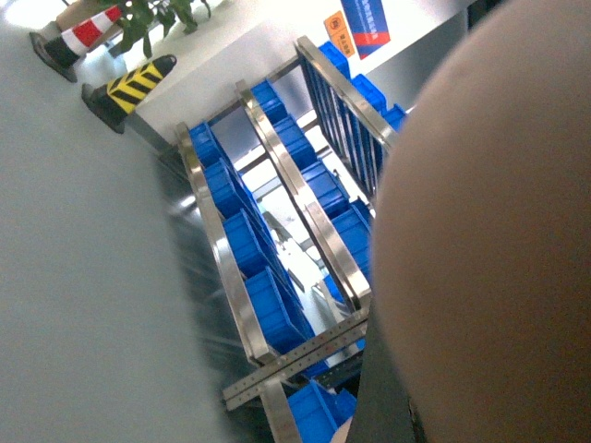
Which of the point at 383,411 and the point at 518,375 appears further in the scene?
the point at 383,411

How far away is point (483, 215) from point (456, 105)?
0.76 inches

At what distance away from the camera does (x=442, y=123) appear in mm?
62

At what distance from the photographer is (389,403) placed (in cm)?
7.9

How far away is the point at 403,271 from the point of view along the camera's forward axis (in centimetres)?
6.5

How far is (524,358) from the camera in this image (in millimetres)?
50

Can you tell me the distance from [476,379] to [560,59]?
4.6 cm

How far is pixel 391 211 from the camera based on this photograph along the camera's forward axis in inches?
2.64

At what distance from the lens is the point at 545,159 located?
49 millimetres

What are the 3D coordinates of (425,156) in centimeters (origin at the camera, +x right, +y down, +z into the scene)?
(2.0, -1.2, 6.4)

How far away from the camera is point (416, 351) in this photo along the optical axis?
6.4 centimetres

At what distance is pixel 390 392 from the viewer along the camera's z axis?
8.0 cm

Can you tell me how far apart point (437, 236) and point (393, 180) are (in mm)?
15

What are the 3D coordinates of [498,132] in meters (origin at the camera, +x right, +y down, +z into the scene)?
(0.027, -0.014, 0.053)

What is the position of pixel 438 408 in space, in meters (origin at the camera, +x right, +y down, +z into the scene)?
(0.023, 0.031, 0.065)

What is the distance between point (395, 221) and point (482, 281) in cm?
1.8

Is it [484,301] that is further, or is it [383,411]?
[383,411]

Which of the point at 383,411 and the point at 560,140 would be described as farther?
the point at 383,411

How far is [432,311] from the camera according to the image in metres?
0.060

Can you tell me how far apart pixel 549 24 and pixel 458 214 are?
2.9 cm
